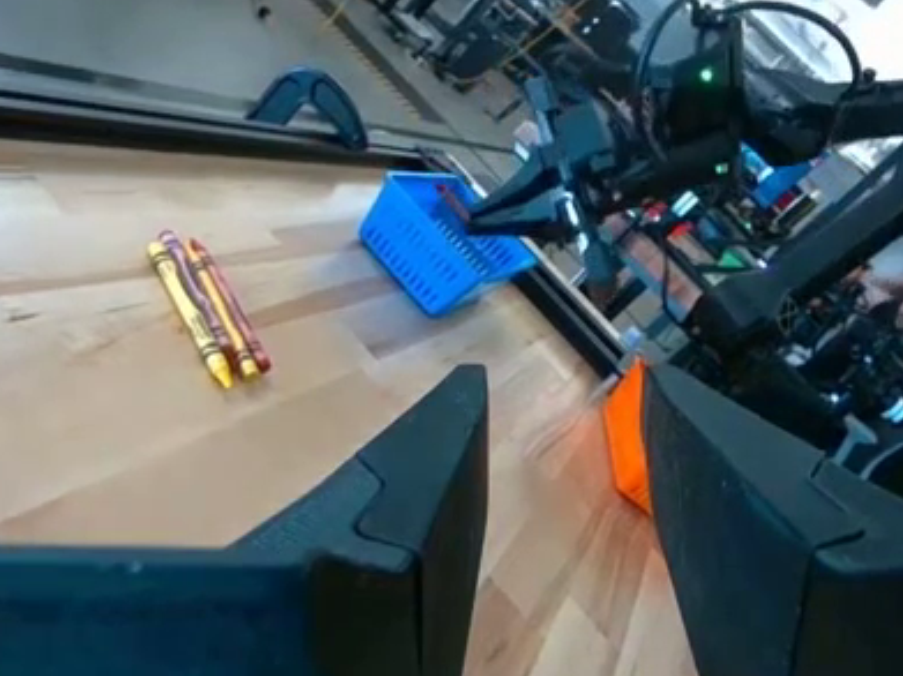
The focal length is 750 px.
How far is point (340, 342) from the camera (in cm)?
45.3
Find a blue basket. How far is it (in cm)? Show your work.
Location: (446, 264)
Edge pixels: (384, 185), (484, 287)
Apparent size = sqrt((484 - 384)^2 + (287 - 185)^2) = 143 px
Real size ≈ 10.7 cm
Depth = focal length * real size / apparent size = 750 * 10.7 / 143 = 56.1 cm
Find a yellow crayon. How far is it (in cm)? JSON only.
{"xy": [160, 257], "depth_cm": 38.1}
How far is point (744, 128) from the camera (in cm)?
54.1
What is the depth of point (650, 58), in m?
0.513
